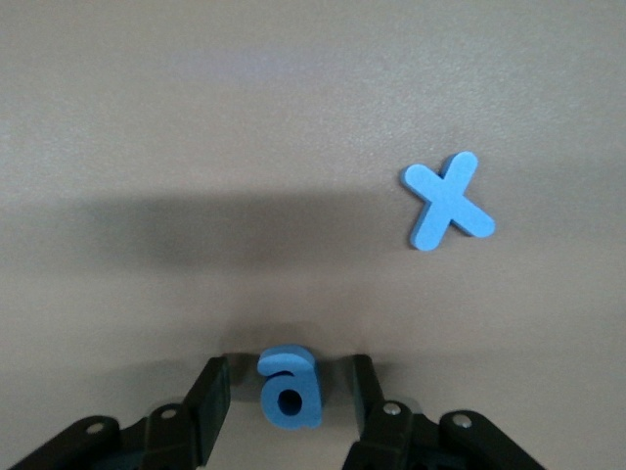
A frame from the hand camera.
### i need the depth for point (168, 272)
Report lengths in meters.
0.148 meters

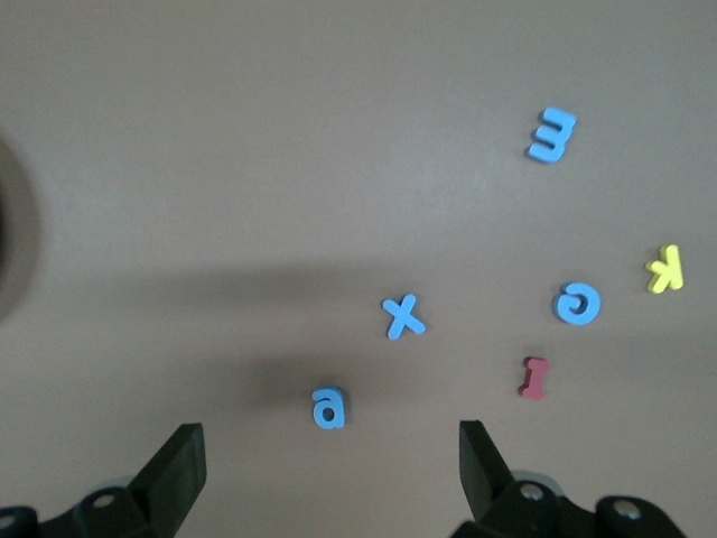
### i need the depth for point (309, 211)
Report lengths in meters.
0.331 meters

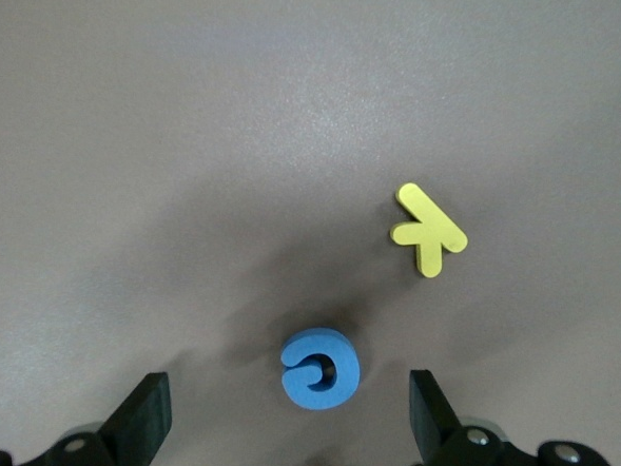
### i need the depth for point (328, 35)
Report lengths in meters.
0.151 meters

